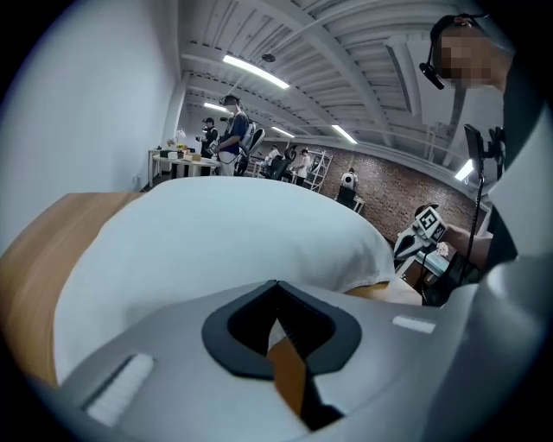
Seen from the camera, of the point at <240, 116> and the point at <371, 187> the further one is the point at <371, 187>.
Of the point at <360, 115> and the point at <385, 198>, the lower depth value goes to the point at <360, 115>.
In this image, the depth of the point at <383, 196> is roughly 3.47 metres.
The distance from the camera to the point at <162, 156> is 1.23 metres.
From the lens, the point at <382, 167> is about 3.41 metres away.
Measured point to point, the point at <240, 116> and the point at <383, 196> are 4.48 metres apart.
